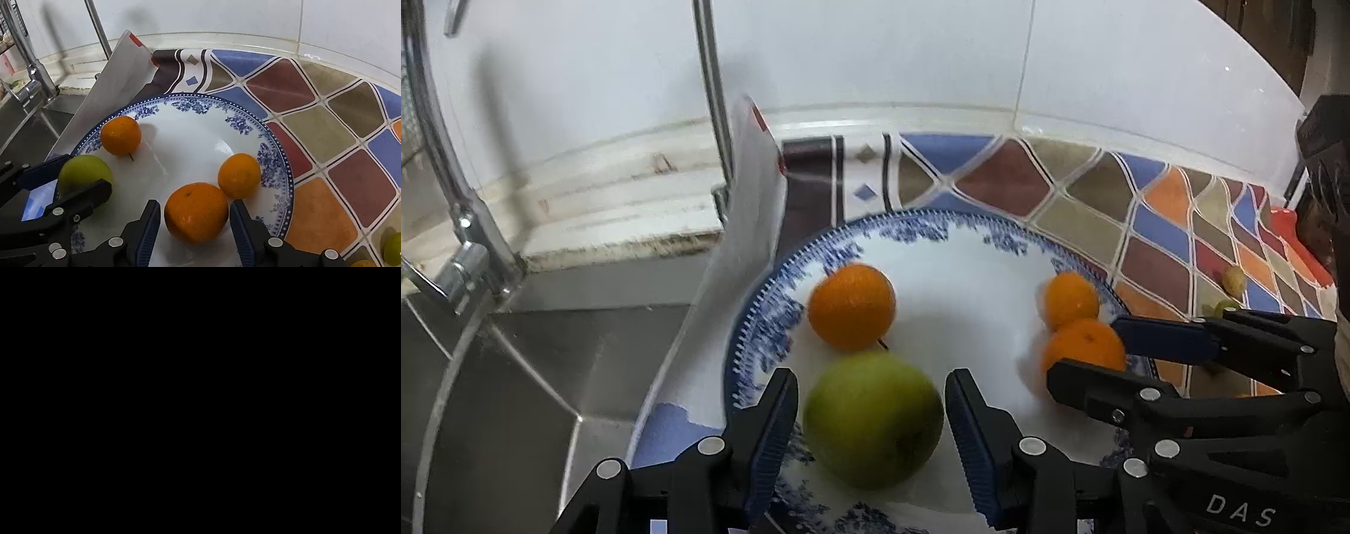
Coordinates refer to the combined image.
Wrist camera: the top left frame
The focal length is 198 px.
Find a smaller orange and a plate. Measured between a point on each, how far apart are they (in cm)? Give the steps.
Smaller orange: at (239, 176), depth ≈ 13.2 cm
Plate: at (279, 162), depth ≈ 15.2 cm
Gap across the image ≈ 4.0 cm
Depth gap = 15.2 − 13.2 = 2.0 cm
Total distance = √(gap across the image² + depth gap²) = √(4.0² + 2.0²) = 4.5 cm
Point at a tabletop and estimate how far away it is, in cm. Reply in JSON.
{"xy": [353, 168], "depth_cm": 14.6}
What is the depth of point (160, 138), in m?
0.198
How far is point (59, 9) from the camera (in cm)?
26.1
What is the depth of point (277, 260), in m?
0.063
